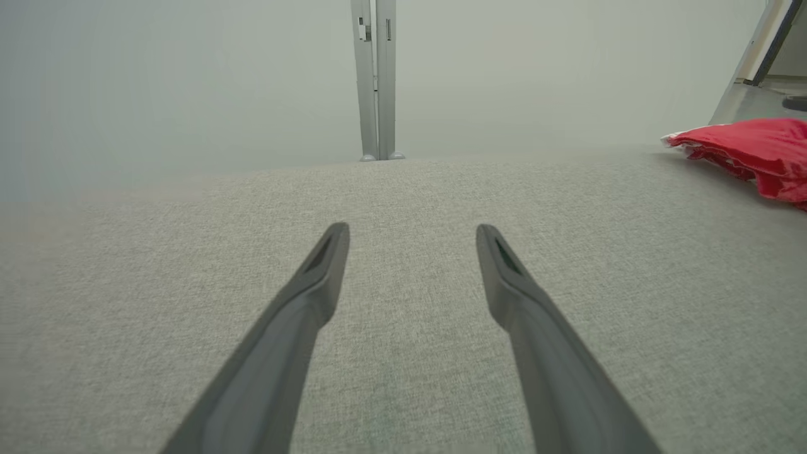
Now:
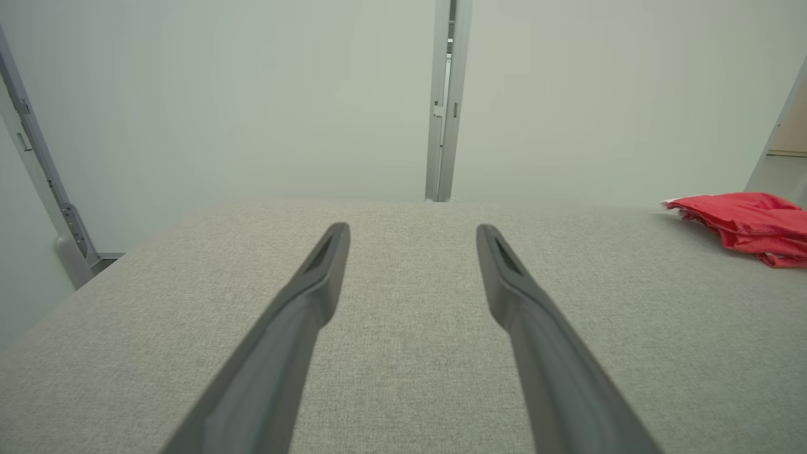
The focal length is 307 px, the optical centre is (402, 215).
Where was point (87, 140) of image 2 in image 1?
out of view
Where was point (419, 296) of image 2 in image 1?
[317, 374]
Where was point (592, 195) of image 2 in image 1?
[558, 134]
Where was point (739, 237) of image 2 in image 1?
[784, 182]
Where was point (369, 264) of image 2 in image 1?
[227, 305]
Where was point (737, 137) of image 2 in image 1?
[711, 57]
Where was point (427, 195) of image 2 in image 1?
[366, 149]
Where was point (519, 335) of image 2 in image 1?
on the gripper
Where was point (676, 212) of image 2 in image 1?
[680, 149]
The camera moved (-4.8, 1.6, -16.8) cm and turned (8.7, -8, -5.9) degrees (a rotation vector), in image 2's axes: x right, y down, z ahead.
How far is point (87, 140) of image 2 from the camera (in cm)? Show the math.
Same point in image 1: out of view, so can't triangulate
Estimated depth ≈ 75.9 cm
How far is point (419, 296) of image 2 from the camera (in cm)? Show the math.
Same point in image 1: (317, 374)
Lens distortion: small
Corrected for the turn = (317, 374) rotated by (-8.7, 8, 5.9) degrees = (337, 423)
Parallax in y = 423 − 296 = 127 px
Pixels from centre = 423 − 215 = 208 px
Depth = (focal length × move down − pixels from centre × move ahead) / parallax = (307 × 1.6 − 208 × (-16.8)) / 127 = (491.2 − (-3494.4)) / 127 = 3985.6 / 127 = 31.4 cm
